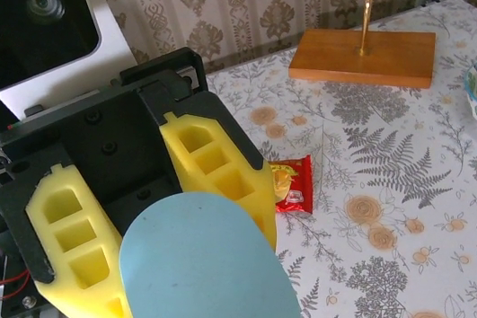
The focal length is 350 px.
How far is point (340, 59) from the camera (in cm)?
55.0
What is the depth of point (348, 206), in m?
0.413
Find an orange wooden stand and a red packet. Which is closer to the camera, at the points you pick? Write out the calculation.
Orange wooden stand: pixel (362, 58), depth ≈ 54.4 cm
Red packet: pixel (290, 184), depth ≈ 42.1 cm
Comparison: 42.1 < 54.4
Closer to the camera: red packet
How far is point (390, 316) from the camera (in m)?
0.334
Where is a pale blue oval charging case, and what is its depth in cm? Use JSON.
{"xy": [204, 294], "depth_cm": 8.5}
